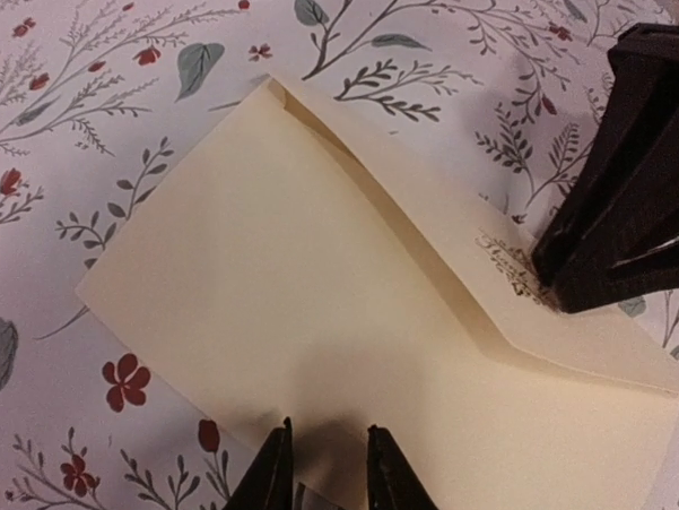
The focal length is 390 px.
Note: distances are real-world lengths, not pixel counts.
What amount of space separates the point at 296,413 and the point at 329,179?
74mm

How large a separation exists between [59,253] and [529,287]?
0.511 feet

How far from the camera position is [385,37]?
6.07 inches

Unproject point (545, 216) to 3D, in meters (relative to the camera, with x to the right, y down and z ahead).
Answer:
(0.080, -0.015, 0.134)

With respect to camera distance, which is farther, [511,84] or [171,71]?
[511,84]

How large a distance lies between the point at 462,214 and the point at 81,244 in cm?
12.8

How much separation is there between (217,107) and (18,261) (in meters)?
0.092

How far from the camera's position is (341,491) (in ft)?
0.314

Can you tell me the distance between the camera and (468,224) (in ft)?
0.405

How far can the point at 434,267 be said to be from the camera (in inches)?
4.74

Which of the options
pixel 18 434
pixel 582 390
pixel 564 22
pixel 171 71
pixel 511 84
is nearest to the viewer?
pixel 18 434

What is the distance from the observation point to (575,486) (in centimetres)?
10.2

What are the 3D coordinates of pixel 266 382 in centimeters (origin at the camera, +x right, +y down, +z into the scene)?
(-2.1, 3.6, 10.3)

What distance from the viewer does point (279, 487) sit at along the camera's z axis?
0.226 ft

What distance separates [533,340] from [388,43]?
13.4 cm

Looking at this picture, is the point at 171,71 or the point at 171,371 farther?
the point at 171,71

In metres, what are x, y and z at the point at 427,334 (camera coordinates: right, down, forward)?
(0.027, 0.024, 0.114)

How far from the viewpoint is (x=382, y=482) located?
7.1 centimetres

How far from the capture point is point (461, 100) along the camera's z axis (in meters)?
0.147

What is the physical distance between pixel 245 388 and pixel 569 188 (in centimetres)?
14.5

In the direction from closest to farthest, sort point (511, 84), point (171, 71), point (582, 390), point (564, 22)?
point (582, 390)
point (171, 71)
point (511, 84)
point (564, 22)

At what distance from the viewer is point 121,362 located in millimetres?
99

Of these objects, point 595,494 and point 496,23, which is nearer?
point 595,494
